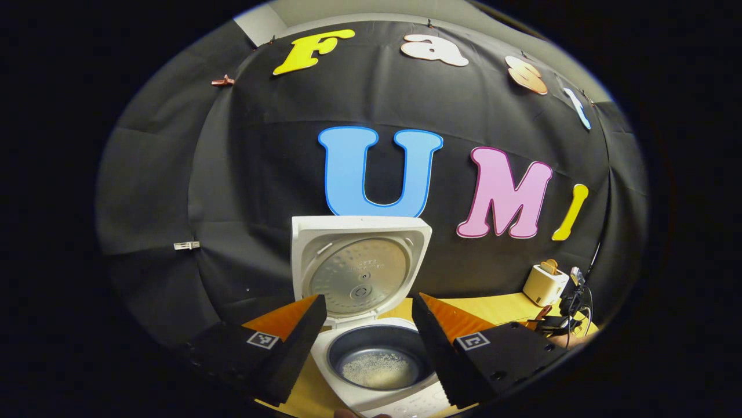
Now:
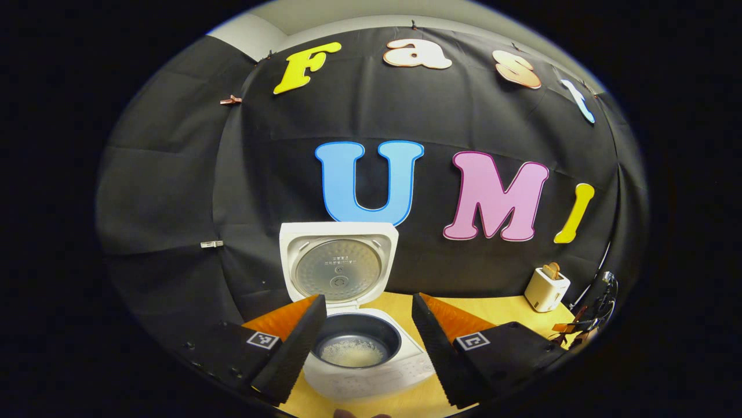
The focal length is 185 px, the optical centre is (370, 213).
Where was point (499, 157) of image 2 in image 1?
[512, 155]
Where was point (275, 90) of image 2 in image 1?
[275, 71]
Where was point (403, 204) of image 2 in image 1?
[418, 199]
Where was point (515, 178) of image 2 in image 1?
[525, 176]
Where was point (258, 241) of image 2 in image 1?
[241, 242]
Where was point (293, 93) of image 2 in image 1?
[296, 74]
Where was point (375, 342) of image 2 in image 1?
[399, 354]
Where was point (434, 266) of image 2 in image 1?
[442, 266]
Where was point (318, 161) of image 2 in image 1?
[322, 147]
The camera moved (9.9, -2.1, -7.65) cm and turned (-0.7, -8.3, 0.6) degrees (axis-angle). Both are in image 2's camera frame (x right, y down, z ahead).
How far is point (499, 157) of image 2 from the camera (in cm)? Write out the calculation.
Same point in image 1: (512, 155)
Lens distortion: too large to triangulate
Depth by eye: about 41.4 cm
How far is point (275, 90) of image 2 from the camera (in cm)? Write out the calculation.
Same point in image 1: (275, 71)
Lens distortion: too large to triangulate
Depth by eye: about 53.1 cm
